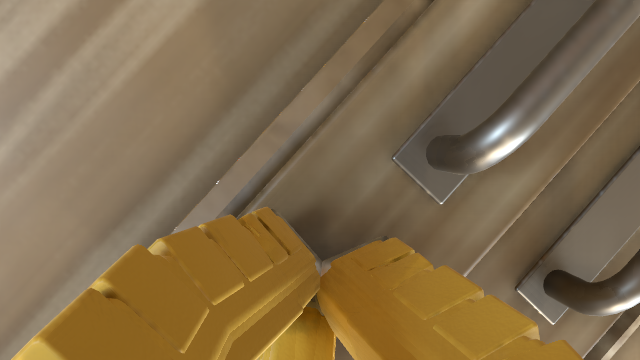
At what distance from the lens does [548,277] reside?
17.0cm

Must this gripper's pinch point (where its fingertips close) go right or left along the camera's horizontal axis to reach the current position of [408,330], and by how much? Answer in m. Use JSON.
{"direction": "right", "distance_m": 0.017}

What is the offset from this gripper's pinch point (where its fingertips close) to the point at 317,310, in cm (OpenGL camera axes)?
(0.1, -0.4, 0.5)

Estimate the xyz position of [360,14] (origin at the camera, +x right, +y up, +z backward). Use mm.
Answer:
(11, 43, -148)

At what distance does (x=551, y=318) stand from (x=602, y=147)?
2.12 inches

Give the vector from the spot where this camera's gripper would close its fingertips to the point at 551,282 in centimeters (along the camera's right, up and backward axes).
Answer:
(7.0, -0.5, -3.4)

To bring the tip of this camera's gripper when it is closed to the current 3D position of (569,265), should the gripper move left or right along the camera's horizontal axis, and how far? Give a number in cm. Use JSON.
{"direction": "right", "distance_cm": 7.7}

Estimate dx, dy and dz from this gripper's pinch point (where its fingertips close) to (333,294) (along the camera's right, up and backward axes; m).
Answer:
(0.005, 0.002, 0.016)

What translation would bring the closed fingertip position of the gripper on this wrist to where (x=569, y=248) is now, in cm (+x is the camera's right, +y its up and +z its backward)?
(7.7, 0.5, -3.8)

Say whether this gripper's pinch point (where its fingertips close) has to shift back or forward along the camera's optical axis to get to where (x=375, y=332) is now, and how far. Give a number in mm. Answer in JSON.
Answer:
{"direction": "back", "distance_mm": 31}

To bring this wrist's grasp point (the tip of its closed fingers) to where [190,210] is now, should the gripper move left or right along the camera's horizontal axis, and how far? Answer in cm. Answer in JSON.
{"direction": "left", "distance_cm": 3.1}

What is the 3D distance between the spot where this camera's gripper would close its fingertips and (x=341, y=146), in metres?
0.035

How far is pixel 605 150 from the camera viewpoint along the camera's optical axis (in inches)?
6.76

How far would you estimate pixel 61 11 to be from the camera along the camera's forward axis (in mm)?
138

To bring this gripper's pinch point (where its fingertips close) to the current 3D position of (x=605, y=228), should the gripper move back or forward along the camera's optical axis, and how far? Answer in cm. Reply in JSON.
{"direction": "forward", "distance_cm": 3.9}

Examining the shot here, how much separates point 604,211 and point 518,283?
3.4cm

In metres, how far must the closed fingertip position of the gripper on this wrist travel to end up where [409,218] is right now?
0.031

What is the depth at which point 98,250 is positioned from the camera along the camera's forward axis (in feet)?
0.472

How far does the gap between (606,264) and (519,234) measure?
0.030m

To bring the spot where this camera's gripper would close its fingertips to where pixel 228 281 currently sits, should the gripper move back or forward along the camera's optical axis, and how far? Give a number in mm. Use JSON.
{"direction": "back", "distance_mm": 43}
